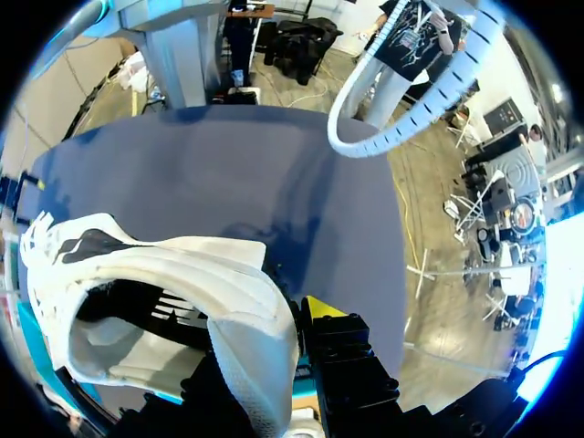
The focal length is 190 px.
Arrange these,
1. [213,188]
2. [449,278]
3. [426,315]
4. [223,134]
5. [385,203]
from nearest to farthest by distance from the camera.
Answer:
[213,188] < [223,134] < [385,203] < [426,315] < [449,278]

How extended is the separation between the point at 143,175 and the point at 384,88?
146.0 cm

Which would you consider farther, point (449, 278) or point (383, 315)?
point (449, 278)

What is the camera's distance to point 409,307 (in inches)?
51.51

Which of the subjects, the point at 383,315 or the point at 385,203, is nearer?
the point at 383,315

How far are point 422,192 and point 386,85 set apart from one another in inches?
44.25

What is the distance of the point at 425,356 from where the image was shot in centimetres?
126.5

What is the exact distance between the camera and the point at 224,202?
397mm

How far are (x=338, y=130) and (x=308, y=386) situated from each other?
2.055ft

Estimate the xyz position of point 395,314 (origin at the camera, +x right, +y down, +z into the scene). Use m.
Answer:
(0.286, 0.247, 0.427)

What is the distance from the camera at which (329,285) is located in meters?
0.41

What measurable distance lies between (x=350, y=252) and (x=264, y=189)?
247mm

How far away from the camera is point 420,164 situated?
1.70m

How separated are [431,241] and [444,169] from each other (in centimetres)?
112.3

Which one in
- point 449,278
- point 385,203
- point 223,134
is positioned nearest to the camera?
point 223,134

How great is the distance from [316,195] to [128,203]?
464mm

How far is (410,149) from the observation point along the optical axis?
1.71 m

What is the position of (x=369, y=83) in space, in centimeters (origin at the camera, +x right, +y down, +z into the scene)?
(60.4, -107.4, 110.1)

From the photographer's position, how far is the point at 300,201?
43.6 centimetres

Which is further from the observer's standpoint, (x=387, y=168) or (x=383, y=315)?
(x=387, y=168)

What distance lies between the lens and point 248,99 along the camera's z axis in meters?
0.95

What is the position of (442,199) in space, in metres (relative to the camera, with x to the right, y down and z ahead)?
(1.708, -0.272, 1.669)

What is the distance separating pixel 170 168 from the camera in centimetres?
38.4
